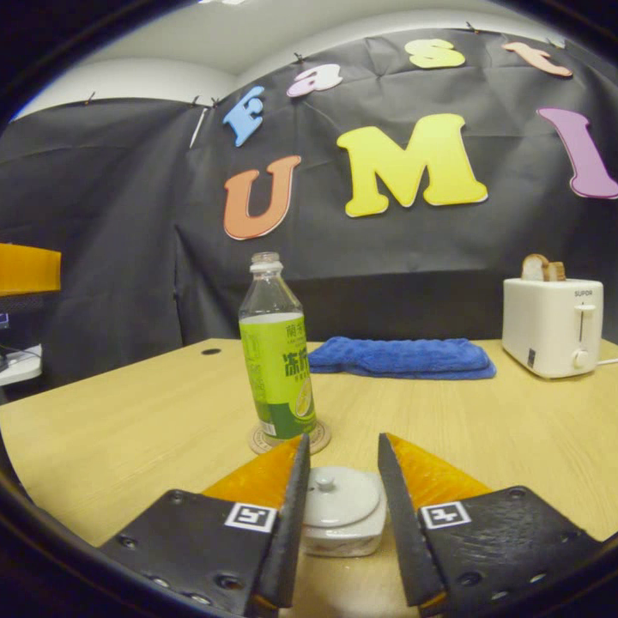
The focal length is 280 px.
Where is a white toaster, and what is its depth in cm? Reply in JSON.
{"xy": [552, 320], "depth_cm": 30.3}
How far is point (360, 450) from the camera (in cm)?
23.3
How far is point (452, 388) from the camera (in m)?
0.36
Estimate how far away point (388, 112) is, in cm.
58.1
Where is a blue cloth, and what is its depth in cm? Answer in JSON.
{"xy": [427, 359], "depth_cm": 43.8}
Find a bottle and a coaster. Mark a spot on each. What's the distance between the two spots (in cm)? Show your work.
Bottle: pixel (269, 314), depth ≈ 22.0 cm
Coaster: pixel (262, 443), depth ≈ 24.3 cm
Difference across the image ≈ 14.8 cm
Depth difference = 24.3 - 22.0 = 2.3 cm
Distance = √(difference across the image² + depth difference²) = √(14.8² + 2.3²) = 15.0 cm
